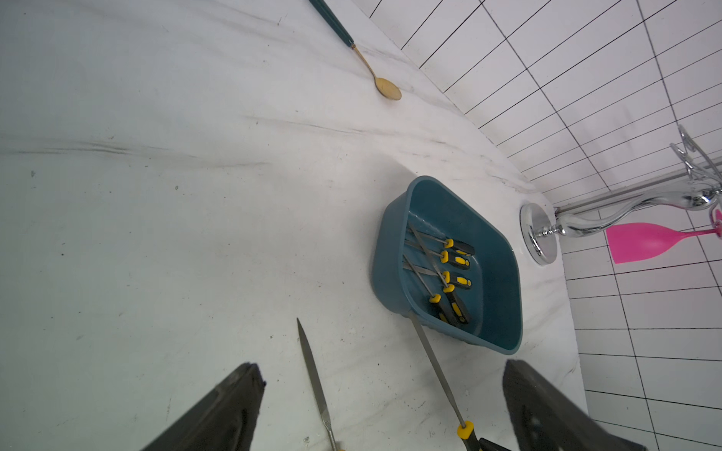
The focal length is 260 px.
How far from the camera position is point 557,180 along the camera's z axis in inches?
28.16

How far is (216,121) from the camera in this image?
251 mm

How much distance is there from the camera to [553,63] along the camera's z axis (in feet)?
1.56

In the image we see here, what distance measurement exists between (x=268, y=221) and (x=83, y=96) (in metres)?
0.15

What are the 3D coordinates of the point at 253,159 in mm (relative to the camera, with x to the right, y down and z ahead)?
(-105, -61, 261)

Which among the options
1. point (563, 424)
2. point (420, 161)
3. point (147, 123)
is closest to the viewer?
point (563, 424)

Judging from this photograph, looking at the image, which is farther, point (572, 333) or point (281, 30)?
point (572, 333)

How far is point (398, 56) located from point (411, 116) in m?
0.12

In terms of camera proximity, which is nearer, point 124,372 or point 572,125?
point 124,372

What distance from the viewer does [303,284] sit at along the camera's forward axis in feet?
0.85

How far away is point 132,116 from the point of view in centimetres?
21.3

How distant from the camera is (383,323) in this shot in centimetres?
30.2

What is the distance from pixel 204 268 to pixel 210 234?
0.03 metres

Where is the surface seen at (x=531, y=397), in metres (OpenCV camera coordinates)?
(0.056, 0.052, 0.081)

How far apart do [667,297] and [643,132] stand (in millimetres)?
368

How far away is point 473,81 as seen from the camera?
0.53 metres

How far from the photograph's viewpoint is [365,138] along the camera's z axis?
0.36 meters

